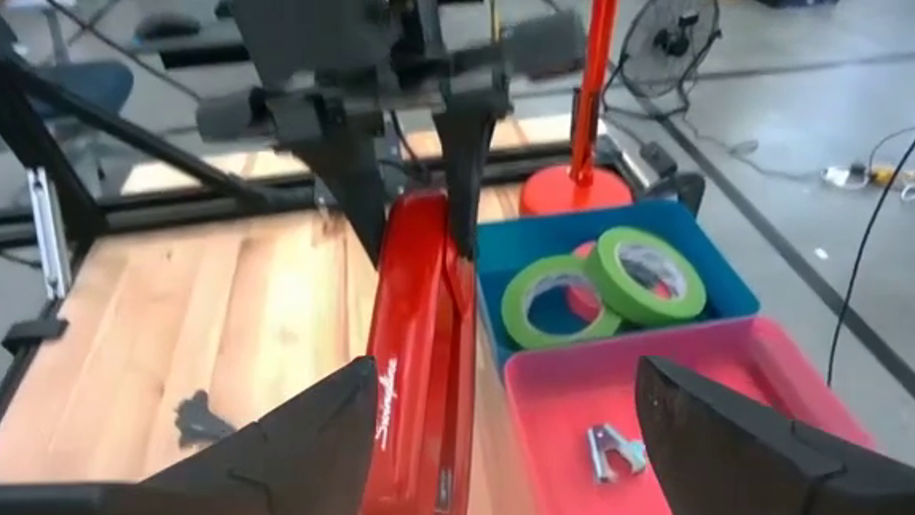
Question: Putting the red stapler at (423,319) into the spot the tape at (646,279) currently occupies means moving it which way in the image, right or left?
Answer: Right.

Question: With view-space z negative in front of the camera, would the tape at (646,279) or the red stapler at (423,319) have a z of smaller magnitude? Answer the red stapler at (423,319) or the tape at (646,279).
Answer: The red stapler.

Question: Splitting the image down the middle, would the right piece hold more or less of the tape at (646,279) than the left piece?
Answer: More.

